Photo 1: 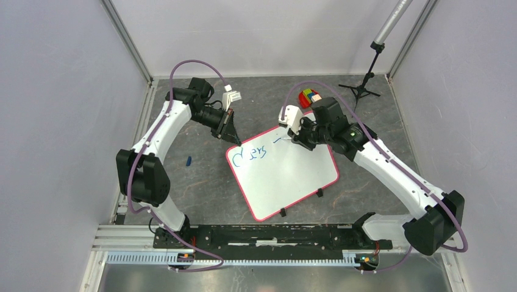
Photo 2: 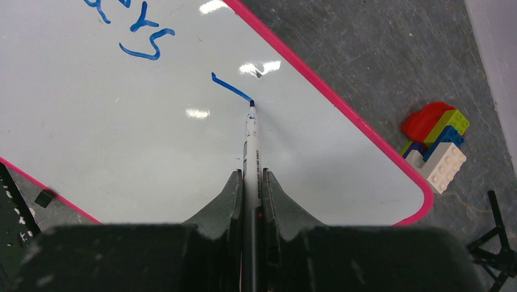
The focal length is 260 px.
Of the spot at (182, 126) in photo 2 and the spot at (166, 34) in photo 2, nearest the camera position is the spot at (166, 34) in photo 2.
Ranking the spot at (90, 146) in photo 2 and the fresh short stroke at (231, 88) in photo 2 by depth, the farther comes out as the spot at (90, 146) in photo 2.
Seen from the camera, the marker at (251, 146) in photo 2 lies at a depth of 5.9 in.
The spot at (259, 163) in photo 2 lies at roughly 5.7 in from the camera.
